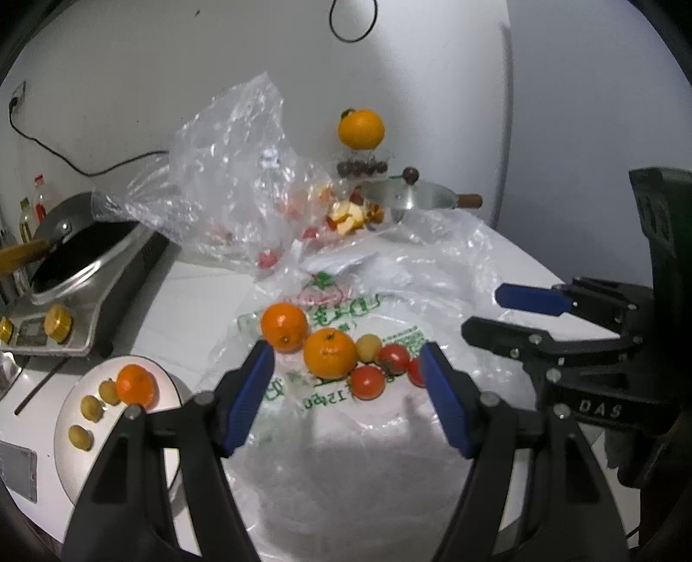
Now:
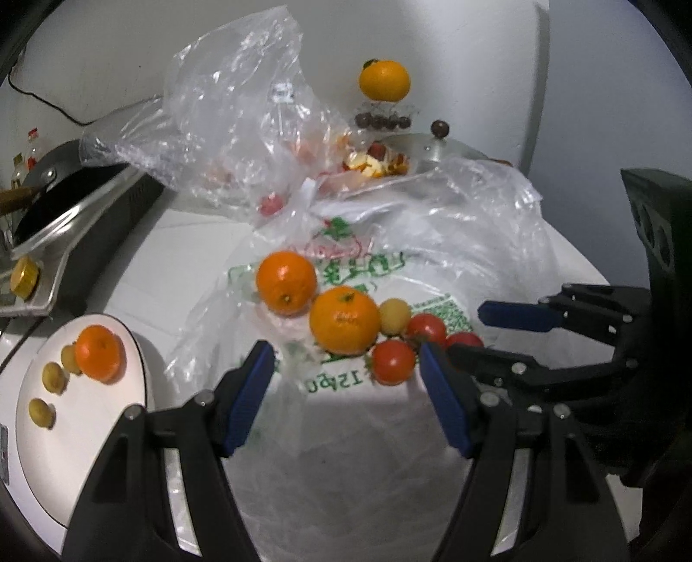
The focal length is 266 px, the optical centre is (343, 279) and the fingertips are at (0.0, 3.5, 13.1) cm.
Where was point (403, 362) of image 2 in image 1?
[375, 382]
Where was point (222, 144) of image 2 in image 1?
[222, 209]
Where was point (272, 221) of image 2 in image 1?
[270, 277]
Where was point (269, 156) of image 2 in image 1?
[262, 217]
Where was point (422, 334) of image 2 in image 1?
[388, 361]
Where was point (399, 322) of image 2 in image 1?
[372, 352]
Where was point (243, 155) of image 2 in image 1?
[241, 217]
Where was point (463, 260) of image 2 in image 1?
[428, 296]
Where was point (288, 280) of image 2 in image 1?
[285, 325]
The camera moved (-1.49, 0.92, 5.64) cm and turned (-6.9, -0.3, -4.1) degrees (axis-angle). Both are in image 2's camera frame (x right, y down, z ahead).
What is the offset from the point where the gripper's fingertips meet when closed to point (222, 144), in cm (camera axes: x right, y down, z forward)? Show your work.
Same point in image 1: (222, 209)
Lens distortion: too large to triangulate
Depth by eye ≈ 24.8 cm
Right of the camera ≈ -13.6 cm
Down from the camera ≈ -15.1 cm
Offset = (right, down, depth) - fingertips = (-13.6, -15.1, 24.8) - (0.0, 3.5, 13.1) = (-13.6, -18.6, 11.7) cm
Between the fingers? no
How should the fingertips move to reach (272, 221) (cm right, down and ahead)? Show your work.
Same point in image 1: (270, 277)
Lens distortion: too large to triangulate
Depth by eye ≈ 23.5 cm
Right of the camera ≈ -6.6 cm
Down from the camera ≈ -5.4 cm
Offset = (right, down, depth) - fingertips = (-6.6, -5.4, 23.5) - (0.0, 3.5, 13.1) = (-6.6, -8.9, 10.4) cm
Between the fingers? no
